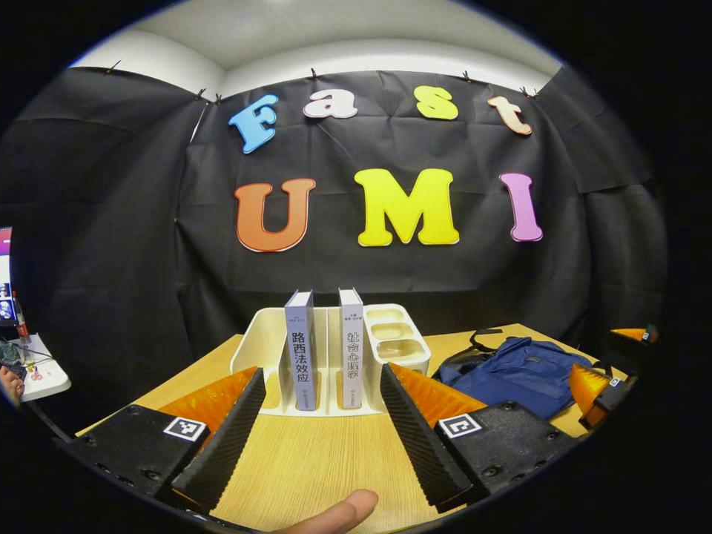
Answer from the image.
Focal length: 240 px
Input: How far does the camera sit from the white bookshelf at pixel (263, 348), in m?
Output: Approximately 0.492 metres
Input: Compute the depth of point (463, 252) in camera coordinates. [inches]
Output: Approximately 28.8 inches
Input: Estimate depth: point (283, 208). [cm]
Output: Approximately 74.8 centimetres
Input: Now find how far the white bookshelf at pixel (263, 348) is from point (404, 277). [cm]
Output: Approximately 48.3 centimetres
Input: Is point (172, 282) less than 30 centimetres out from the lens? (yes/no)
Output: No
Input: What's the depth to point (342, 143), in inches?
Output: Approximately 29.3 inches
